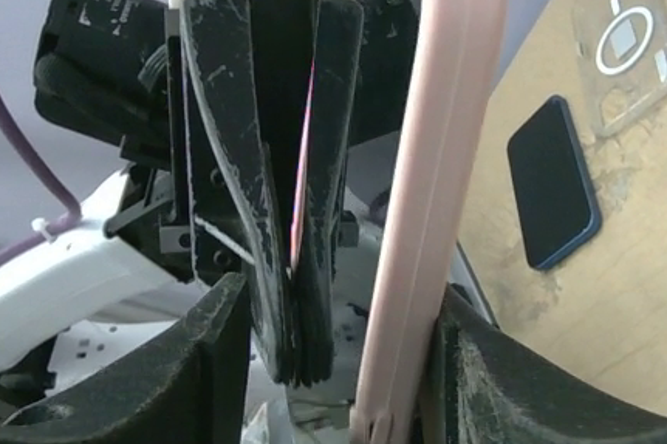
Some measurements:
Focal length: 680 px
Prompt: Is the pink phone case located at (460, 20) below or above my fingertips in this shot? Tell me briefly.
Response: The pink phone case located at (460, 20) appears above the fingertips in the shot.

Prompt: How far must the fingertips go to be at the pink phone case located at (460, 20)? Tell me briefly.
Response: Around 2.9 inches to the pink phone case.

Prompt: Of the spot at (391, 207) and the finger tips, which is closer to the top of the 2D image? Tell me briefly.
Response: The spot at (391, 207) is nearer the top of the 2D image than the finger tips.

